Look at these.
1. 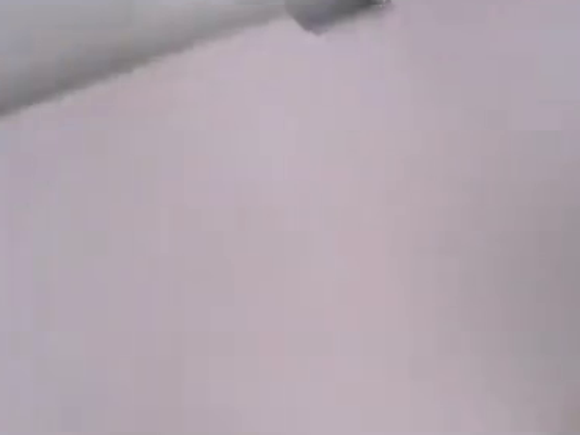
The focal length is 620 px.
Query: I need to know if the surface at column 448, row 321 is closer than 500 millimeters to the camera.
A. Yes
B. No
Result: A
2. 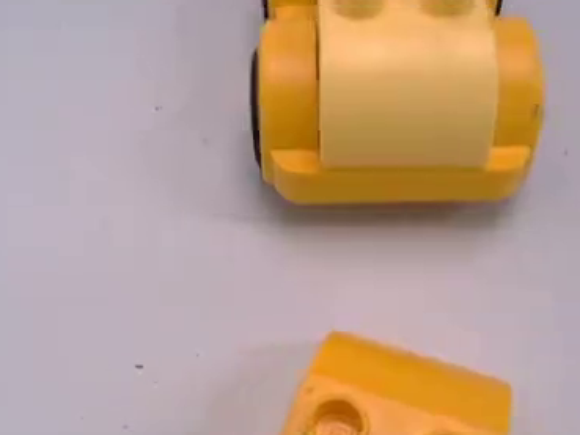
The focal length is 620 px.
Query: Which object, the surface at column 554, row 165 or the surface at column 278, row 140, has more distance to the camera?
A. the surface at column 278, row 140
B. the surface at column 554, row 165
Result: B
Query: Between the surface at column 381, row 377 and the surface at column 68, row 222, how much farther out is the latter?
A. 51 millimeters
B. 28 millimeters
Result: A
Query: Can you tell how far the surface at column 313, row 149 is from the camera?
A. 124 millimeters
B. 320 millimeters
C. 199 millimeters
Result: A
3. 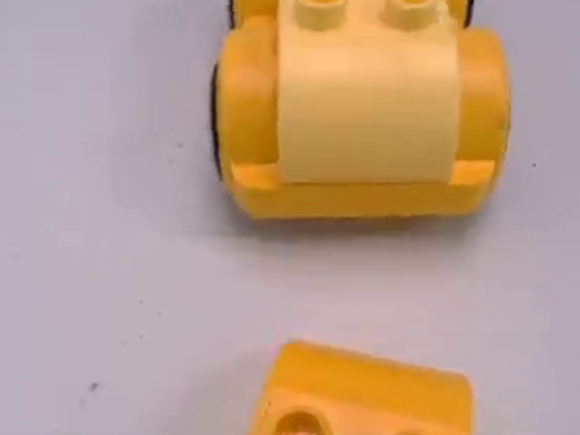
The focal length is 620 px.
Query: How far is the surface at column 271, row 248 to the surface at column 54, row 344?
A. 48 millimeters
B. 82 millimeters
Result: A
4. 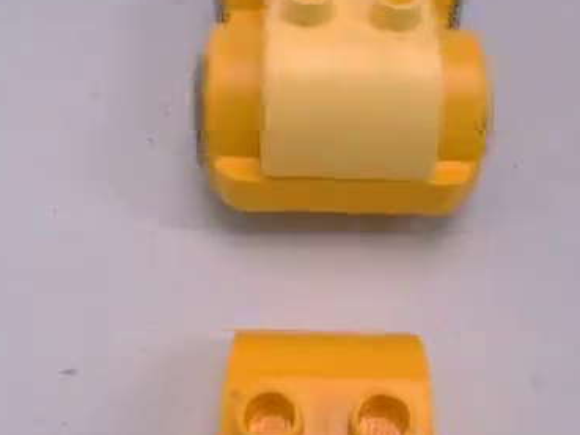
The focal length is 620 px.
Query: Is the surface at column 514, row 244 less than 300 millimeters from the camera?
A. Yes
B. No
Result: A
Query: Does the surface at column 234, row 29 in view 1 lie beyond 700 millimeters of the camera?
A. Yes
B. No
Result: B
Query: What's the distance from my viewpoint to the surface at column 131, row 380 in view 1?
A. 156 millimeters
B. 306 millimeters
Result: B
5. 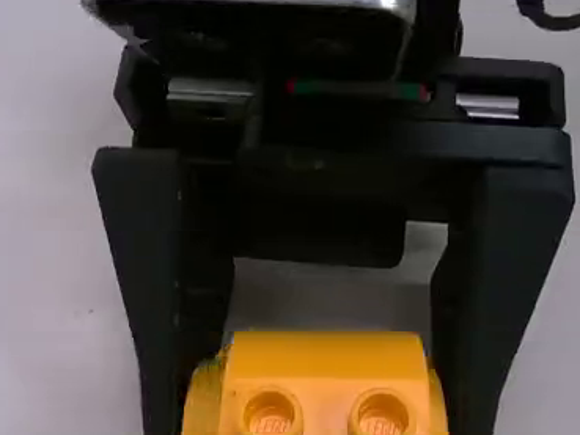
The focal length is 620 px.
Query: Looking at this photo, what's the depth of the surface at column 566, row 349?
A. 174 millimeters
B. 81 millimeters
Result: A
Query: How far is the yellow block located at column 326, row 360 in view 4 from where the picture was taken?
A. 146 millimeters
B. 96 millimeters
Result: B
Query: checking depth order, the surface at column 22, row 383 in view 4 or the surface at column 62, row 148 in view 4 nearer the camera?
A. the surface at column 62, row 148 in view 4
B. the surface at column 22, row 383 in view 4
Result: B
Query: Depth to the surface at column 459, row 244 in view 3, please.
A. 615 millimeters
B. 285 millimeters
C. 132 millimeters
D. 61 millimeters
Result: C
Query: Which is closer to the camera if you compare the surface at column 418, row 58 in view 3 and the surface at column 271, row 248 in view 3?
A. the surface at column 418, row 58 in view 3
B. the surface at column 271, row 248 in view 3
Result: A
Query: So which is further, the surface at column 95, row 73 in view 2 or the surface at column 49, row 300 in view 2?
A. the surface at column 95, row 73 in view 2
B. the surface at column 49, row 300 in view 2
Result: A
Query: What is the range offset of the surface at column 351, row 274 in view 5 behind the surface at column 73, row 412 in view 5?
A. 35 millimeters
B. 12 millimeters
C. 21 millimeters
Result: A
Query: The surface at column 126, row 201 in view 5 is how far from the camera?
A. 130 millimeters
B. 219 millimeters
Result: A
